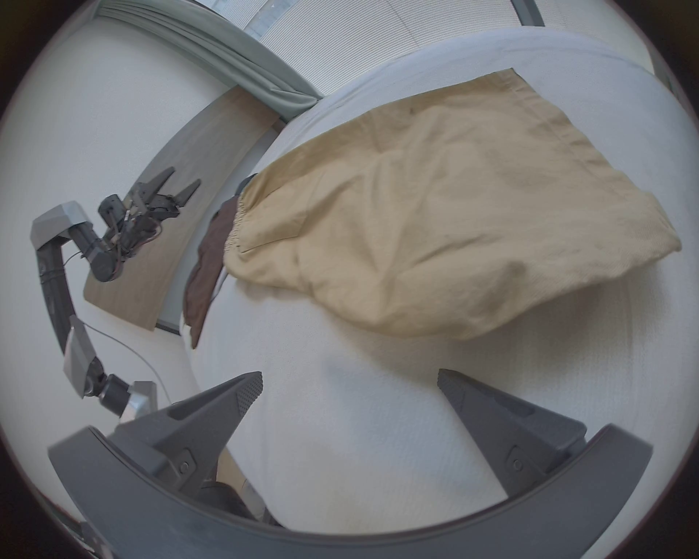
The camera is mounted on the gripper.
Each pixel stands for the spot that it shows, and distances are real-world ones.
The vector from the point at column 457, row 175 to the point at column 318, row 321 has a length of 15.8 centimeters.
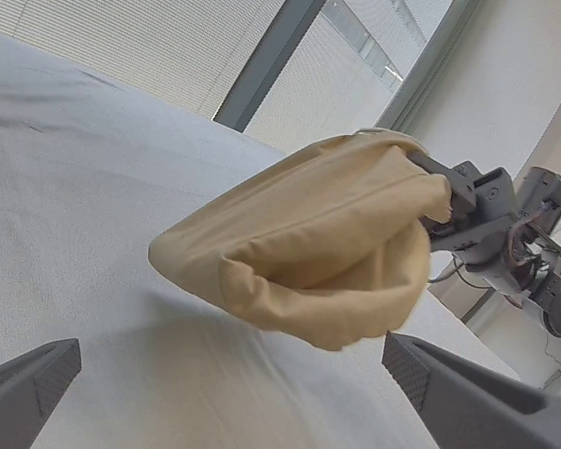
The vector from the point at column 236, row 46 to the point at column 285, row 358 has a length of 134.9 centimeters.
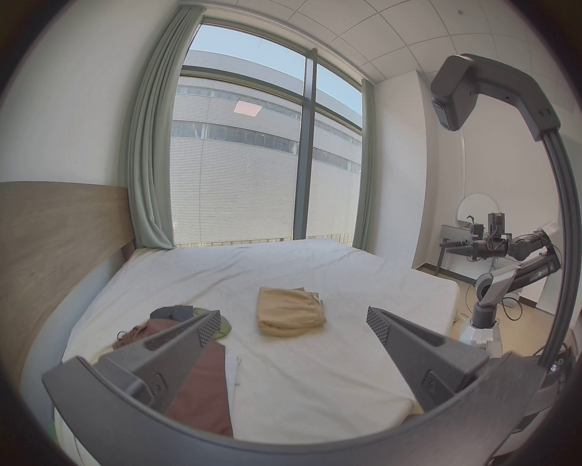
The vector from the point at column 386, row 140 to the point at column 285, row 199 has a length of 167.9 centimeters.
